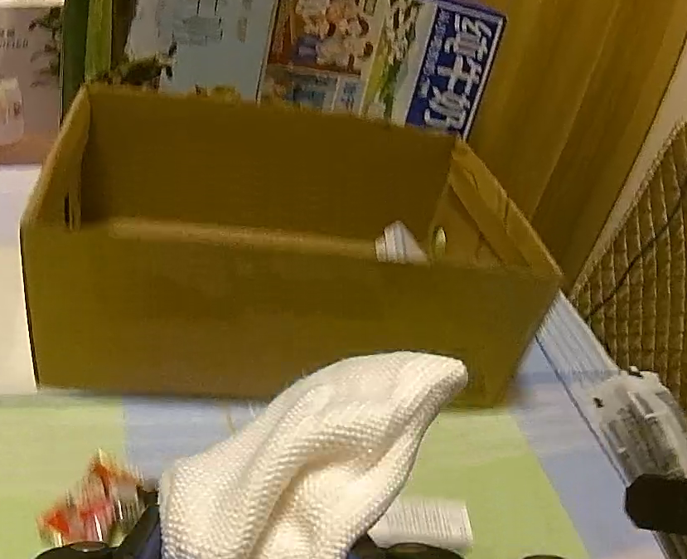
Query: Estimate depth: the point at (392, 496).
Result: roughly 12.3 cm
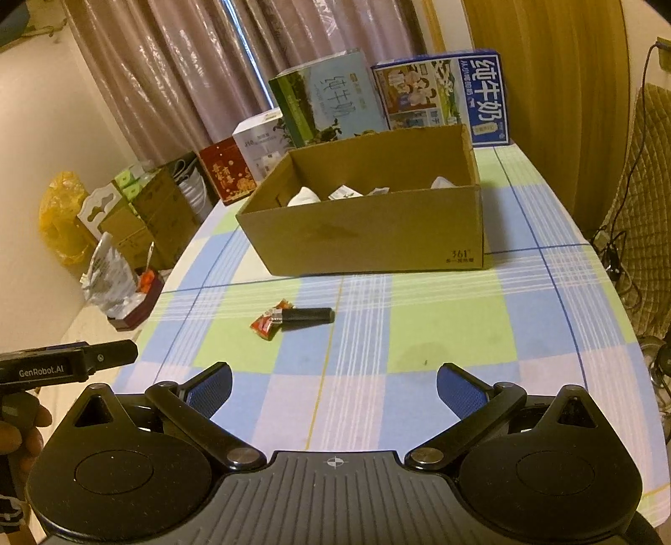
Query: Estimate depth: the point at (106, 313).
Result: roughly 103.9 cm
